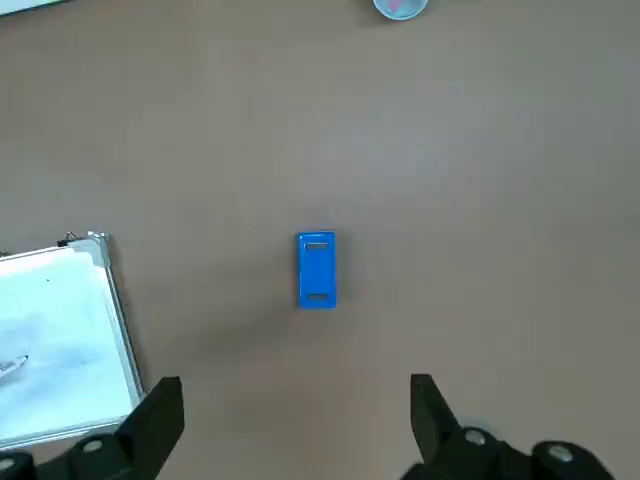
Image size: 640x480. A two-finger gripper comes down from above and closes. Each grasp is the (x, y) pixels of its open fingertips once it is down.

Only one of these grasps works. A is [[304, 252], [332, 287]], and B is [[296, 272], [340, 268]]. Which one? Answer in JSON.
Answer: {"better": "B", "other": "too_narrow"}

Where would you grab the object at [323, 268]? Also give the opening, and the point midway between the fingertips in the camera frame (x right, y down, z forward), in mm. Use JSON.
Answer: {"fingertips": [[293, 268], [342, 268]], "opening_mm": 72, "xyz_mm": [-5, 39, 566]}

